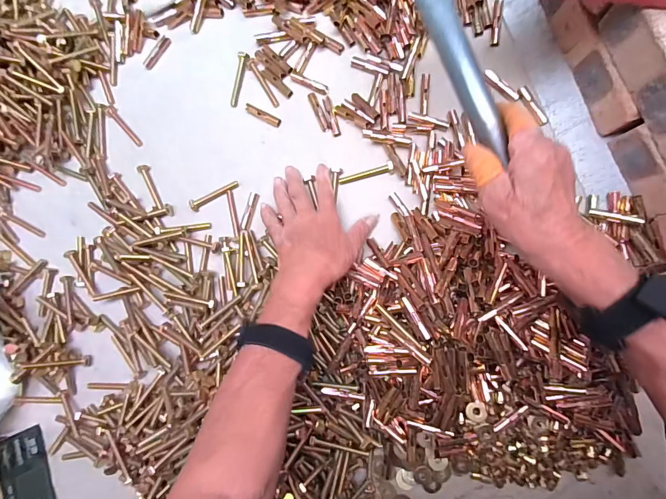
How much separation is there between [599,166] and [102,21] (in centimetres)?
64.1

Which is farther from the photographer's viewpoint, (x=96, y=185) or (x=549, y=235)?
(x=96, y=185)

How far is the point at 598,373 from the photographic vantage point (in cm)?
37.5

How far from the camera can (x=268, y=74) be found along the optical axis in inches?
18.53

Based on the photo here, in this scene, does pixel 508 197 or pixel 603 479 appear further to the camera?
pixel 603 479

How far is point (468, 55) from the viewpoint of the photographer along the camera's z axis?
297 mm

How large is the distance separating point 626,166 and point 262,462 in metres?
0.436

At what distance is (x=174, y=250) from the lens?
0.487 metres

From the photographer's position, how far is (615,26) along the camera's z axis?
0.328 meters

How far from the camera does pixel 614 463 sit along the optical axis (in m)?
0.383

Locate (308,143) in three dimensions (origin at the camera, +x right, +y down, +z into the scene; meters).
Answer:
(-0.029, -0.131, 0.463)

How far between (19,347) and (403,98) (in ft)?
1.875

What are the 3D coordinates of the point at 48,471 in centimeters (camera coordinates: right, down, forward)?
(-36.5, 28.6, 49.5)

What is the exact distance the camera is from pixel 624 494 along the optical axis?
38.6 centimetres

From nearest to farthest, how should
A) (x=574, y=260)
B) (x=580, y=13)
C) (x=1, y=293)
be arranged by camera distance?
(x=574, y=260)
(x=580, y=13)
(x=1, y=293)

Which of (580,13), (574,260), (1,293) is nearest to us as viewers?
(574,260)

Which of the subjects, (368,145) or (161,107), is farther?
(161,107)

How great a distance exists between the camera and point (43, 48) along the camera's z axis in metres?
0.482

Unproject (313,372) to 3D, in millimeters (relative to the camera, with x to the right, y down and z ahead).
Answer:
(-21, 138, 421)

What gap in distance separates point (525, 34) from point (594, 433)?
0.437 m

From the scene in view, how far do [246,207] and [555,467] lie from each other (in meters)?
0.451

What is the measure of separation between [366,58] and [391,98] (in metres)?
0.058

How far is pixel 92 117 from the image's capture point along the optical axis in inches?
20.15
